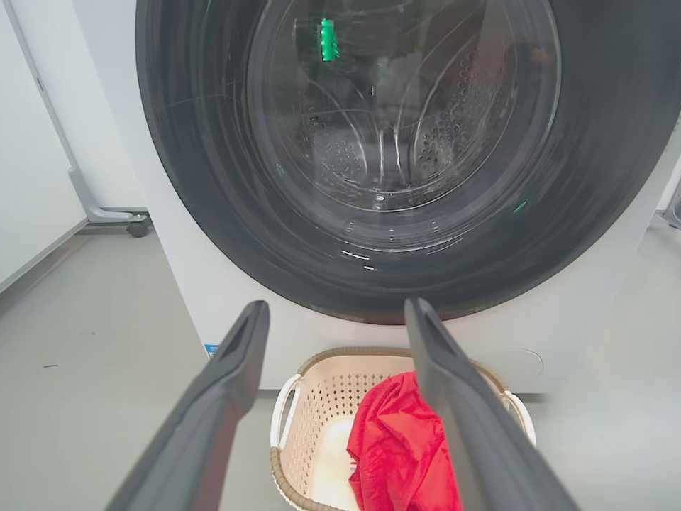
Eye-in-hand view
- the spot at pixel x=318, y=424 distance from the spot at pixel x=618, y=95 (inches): 19.8
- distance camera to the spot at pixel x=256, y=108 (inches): 14.2
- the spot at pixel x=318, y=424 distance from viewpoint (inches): 19.4
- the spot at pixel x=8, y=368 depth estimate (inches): 25.1
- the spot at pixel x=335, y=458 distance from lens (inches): 18.6
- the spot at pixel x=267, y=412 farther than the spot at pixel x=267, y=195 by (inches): 6.6
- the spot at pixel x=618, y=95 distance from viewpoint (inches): 11.2
